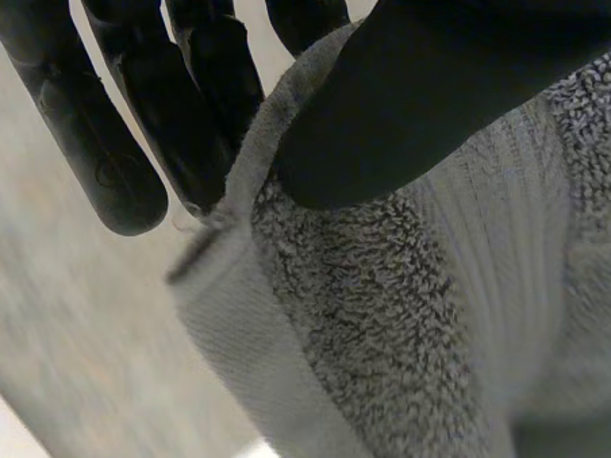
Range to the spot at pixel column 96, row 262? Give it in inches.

24.7 inches

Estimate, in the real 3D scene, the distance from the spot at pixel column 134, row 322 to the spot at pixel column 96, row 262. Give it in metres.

0.087 metres

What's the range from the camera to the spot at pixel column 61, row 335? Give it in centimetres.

64.0 centimetres

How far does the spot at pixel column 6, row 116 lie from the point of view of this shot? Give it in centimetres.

59.7 centimetres

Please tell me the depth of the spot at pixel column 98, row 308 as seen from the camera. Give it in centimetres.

63.2 centimetres

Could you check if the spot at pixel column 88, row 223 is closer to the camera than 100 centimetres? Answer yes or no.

yes

